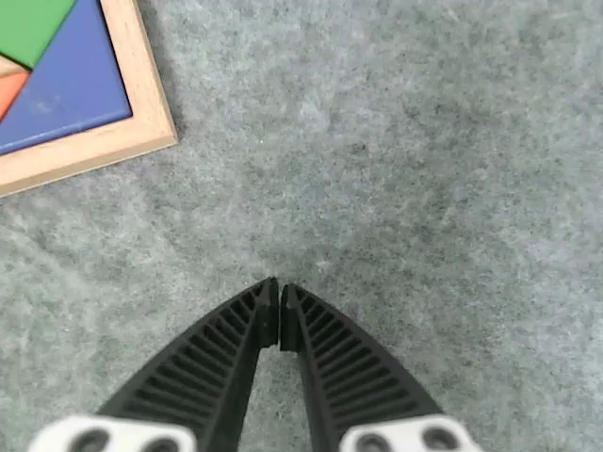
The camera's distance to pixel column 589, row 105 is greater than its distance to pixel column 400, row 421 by 69 millimeters.
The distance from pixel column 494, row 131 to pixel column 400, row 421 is 106 millimeters.
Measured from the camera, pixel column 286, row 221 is 142 millimeters away.
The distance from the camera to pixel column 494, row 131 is 144 millimeters.
